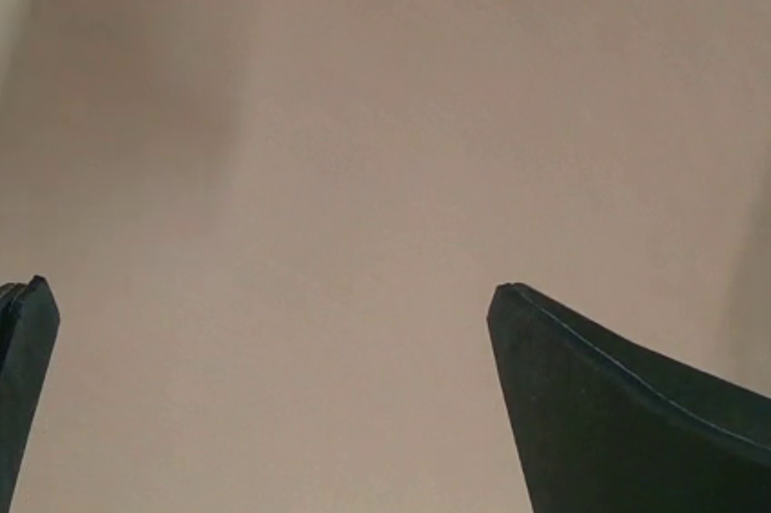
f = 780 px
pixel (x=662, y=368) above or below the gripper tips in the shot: below
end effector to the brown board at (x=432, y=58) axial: 13 centimetres
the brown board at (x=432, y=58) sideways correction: right by 6 centimetres
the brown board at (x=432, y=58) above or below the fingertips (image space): above
